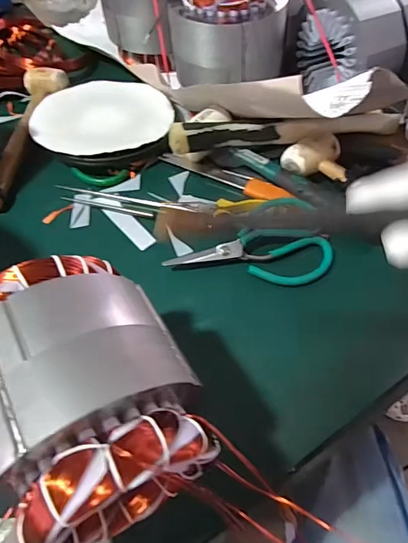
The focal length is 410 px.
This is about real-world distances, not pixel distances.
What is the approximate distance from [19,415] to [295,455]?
230 mm

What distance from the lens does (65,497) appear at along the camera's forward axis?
0.228 metres

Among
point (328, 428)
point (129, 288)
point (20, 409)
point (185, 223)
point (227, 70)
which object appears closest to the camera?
point (20, 409)

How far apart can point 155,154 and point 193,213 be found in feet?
0.418

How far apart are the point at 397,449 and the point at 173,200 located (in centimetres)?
93.9

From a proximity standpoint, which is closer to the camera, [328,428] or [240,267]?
[328,428]

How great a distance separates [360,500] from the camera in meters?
0.500

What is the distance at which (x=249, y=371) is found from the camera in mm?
400

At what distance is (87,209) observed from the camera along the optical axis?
0.550 metres

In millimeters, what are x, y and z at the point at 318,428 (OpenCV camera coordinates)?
(105, 144, 366)

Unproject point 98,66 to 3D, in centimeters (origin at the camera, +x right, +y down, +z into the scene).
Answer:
(-18.6, -36.6, 76.4)

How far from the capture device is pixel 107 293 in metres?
0.316

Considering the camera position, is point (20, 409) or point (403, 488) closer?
point (20, 409)

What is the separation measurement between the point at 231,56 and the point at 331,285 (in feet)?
1.103

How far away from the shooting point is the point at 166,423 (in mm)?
257

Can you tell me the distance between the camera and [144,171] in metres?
0.585

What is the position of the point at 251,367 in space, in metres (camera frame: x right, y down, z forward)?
(0.047, 0.096, 0.403)

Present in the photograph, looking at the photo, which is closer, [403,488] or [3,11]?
[403,488]

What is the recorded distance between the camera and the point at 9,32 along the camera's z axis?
2.534 feet

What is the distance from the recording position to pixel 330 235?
0.481 meters

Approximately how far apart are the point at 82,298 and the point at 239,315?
18.6cm

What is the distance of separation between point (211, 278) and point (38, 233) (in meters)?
0.238

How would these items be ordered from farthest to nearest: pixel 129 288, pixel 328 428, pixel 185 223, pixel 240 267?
1. pixel 185 223
2. pixel 240 267
3. pixel 328 428
4. pixel 129 288
